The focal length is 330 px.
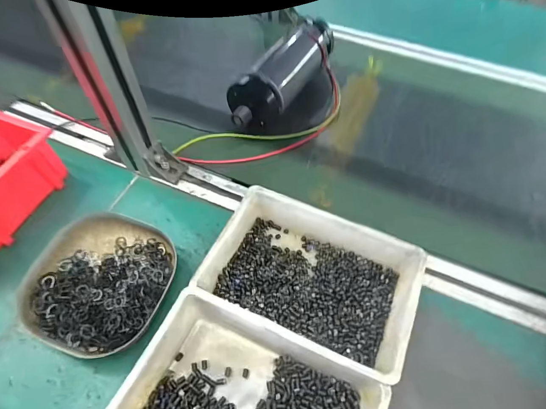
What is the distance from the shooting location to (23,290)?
34.4 centimetres

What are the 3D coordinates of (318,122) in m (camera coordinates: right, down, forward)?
(0.072, -0.130, 0.525)

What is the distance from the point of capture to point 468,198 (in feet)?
1.487

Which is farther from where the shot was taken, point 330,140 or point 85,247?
point 330,140

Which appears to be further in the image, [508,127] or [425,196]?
[508,127]

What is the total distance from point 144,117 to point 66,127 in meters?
0.184

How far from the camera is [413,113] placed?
0.552 m

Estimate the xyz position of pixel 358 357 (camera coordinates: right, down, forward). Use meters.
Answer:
(0.083, 0.149, 0.321)

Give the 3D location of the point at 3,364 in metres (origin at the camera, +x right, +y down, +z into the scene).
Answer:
(-0.266, 0.158, 0.327)

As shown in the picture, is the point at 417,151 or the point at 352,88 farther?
the point at 352,88

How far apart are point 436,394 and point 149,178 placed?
0.419m

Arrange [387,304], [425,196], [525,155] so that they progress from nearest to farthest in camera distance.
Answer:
[387,304], [425,196], [525,155]

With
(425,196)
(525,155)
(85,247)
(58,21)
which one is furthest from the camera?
(525,155)

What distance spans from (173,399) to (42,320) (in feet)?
0.527

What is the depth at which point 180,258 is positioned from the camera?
0.399m

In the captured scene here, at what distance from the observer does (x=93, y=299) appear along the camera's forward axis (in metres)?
0.352

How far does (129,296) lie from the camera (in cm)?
35.6

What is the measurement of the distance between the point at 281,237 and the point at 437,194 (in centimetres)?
22.1

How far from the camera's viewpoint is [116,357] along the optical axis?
33.7 centimetres

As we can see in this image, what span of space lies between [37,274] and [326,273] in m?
0.316

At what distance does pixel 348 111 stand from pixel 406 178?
0.160 m

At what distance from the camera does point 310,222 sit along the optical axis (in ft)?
1.274

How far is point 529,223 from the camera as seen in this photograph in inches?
16.95
